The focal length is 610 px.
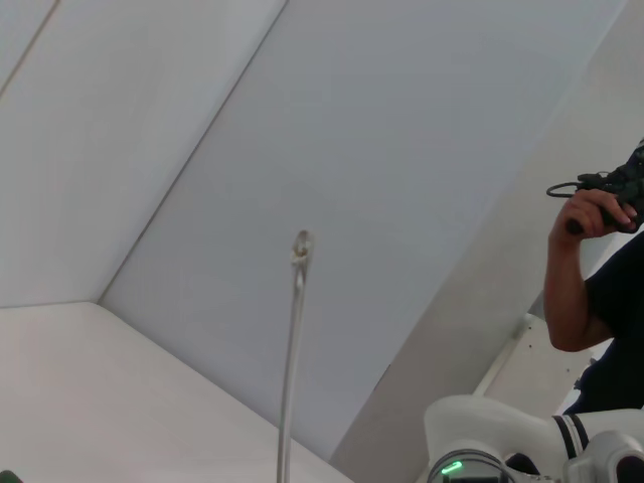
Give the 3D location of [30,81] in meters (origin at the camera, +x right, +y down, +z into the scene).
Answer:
(-0.229, -0.132, 0.496)

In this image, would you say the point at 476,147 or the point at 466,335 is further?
the point at 466,335

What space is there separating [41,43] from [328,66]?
442 millimetres

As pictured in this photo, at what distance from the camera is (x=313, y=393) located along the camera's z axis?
2.758 ft

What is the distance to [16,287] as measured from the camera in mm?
671

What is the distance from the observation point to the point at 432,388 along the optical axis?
5.785 ft

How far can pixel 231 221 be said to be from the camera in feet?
2.82

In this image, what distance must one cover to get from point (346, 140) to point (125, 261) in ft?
1.18

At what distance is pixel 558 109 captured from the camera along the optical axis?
2.709 ft

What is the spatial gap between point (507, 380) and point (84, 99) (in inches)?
59.01

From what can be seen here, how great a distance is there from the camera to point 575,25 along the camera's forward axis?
0.81 m

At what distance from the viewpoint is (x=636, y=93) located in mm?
1743

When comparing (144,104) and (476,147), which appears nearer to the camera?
(144,104)

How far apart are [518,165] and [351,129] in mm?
230

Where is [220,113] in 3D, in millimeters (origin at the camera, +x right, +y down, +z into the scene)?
(-133, -186, 861)

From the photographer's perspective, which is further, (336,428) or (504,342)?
(504,342)

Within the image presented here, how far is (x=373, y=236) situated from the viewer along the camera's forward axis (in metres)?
0.84

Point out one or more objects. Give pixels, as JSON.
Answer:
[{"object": "person", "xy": [616, 294]}]
